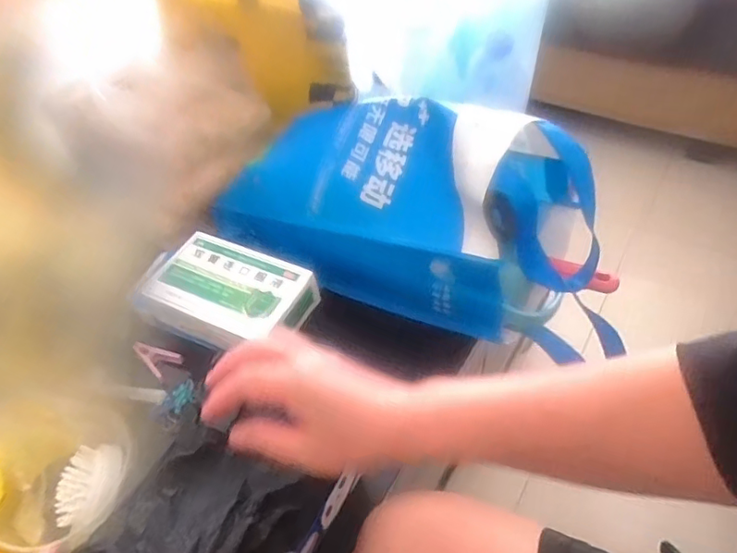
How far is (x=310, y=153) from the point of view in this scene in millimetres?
581

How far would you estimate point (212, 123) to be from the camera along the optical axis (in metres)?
0.617

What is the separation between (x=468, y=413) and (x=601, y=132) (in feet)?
4.036

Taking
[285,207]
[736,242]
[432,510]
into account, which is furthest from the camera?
[736,242]

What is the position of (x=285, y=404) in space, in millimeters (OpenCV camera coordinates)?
(-50, 78, 343)

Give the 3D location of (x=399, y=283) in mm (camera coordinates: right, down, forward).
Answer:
(29, 6, 530)

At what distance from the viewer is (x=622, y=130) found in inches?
52.66

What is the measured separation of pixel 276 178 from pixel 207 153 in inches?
3.72

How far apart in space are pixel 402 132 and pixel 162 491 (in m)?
0.373

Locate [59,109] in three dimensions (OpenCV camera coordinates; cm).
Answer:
(-33.2, -18.0, 60.9)

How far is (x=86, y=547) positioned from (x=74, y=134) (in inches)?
16.80

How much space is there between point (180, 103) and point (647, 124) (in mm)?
1139

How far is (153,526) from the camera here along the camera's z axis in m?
0.376

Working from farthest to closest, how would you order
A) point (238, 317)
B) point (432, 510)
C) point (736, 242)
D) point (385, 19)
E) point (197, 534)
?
point (736, 242) > point (385, 19) > point (238, 317) > point (432, 510) > point (197, 534)

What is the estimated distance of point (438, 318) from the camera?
0.521m

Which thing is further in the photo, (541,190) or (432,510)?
(541,190)

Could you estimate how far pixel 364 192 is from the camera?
0.537 metres

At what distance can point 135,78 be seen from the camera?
58.6 centimetres

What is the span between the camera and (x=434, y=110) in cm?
53.1

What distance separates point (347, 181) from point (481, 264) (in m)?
0.157

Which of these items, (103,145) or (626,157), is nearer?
(103,145)

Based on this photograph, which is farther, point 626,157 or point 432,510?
point 626,157

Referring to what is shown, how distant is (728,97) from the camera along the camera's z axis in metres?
1.195
